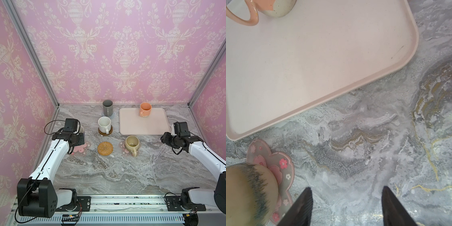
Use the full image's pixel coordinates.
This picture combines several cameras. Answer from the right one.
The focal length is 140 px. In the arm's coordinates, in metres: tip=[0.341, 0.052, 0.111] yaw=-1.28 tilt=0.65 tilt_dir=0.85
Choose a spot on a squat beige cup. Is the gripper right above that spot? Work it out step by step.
Squat beige cup: pixel (228, 200)
Where the gripper would land: (371, 162)
Offset right in the picture ~ -0.155 m
Offset up in the picture ~ -0.037 m
Picture right, in the arm's axes = (cos(yaw), sin(yaw)) = (cos(-1.28), sin(-1.28)) = (0.287, -0.958)
Picture up, in the arm's axes = (-sin(yaw), cos(yaw)) = (0.958, 0.287)
Move = offset right * picture right + offset up * picture up = -0.155 * (0.287, -0.958) + (-0.037) * (0.958, 0.287) = (-0.080, 0.138) m
Goal = tip + move = (0.341, 0.052) + (-0.080, 0.138) = (0.261, 0.190) m
Length of the move = sqrt((-0.080)**2 + 0.138**2) = 0.160 m
Lined up (within 0.02 m)? 0.160 >= 0.02, so no
